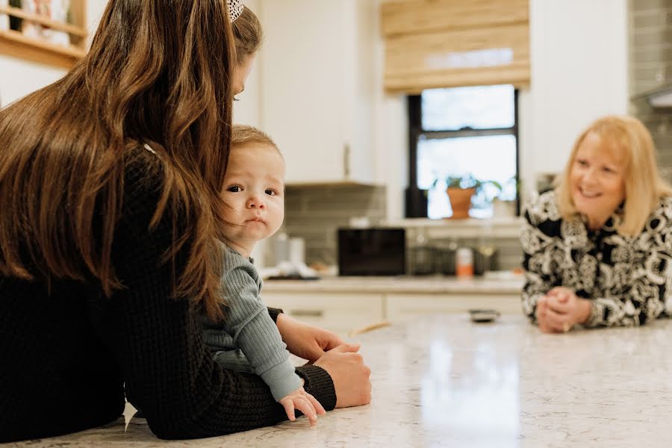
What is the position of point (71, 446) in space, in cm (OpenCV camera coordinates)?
(-33, 28, 92)

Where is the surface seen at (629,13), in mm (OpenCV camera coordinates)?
(1532, -1096, 3848)

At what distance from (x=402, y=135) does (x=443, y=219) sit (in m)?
0.59

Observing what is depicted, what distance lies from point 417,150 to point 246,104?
1163 millimetres

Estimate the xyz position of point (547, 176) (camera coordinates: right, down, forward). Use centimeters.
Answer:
(118, -26, 411)

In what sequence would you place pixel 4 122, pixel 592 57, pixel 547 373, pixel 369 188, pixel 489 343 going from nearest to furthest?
pixel 4 122, pixel 547 373, pixel 489 343, pixel 592 57, pixel 369 188

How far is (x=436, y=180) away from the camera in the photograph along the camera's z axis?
4.47 m

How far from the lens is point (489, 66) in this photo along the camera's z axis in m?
4.27

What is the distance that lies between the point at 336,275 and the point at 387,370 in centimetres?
285

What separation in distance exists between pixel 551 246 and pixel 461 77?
6.93 feet

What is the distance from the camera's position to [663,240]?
2.29 meters

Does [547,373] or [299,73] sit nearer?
[547,373]

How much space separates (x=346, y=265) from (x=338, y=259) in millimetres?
58

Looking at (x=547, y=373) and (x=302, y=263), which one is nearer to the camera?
(x=547, y=373)

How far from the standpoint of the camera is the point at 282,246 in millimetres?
4426

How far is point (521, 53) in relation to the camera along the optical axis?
4.23 m

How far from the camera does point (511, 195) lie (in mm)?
4383

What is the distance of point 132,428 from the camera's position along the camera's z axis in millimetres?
1010

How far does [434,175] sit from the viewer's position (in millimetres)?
4613

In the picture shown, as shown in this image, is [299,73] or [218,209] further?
[299,73]

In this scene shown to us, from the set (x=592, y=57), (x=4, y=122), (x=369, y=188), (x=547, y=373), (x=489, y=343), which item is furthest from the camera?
(x=369, y=188)

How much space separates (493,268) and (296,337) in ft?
10.2

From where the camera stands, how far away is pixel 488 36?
4.27 meters
